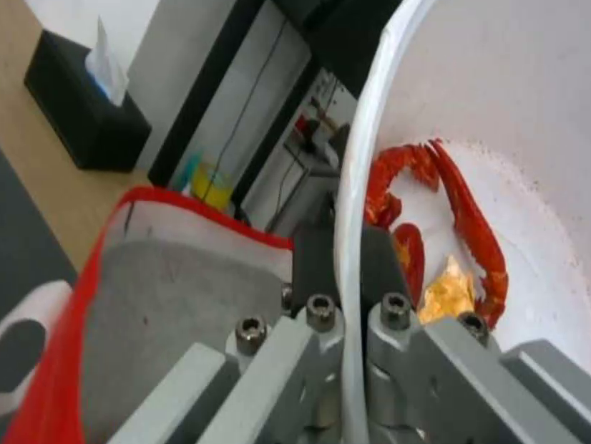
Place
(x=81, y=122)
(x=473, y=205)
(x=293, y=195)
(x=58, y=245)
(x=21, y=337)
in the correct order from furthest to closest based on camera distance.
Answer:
(x=293, y=195)
(x=81, y=122)
(x=58, y=245)
(x=21, y=337)
(x=473, y=205)

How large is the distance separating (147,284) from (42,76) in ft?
2.003

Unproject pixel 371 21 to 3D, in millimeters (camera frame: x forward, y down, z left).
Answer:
(1112, -487, -247)

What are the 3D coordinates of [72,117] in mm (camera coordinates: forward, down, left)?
(640, -144, 408)

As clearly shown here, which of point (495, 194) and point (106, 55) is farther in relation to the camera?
point (106, 55)

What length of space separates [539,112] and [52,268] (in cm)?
57.2

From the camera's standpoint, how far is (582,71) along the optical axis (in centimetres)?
17.7

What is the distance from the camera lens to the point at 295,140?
1.789 meters

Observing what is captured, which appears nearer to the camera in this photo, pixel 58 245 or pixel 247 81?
pixel 58 245

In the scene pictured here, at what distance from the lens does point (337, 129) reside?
2.313m

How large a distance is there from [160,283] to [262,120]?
1103 mm

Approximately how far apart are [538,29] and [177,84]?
0.891 metres

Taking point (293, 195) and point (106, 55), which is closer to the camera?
point (106, 55)

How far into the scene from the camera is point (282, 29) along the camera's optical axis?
1.068 metres

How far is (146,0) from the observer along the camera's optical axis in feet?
2.519

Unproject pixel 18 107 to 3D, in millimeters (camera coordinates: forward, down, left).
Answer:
(642, -157, 507)

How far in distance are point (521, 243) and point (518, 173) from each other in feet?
0.104

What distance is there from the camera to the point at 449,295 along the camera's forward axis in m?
0.170

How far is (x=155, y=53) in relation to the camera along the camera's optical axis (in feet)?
2.710

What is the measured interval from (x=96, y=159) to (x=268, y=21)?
0.559m

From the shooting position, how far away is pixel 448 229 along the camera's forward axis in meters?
0.188

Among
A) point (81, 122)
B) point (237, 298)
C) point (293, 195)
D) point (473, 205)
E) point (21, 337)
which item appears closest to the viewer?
point (473, 205)

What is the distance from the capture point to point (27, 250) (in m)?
0.483
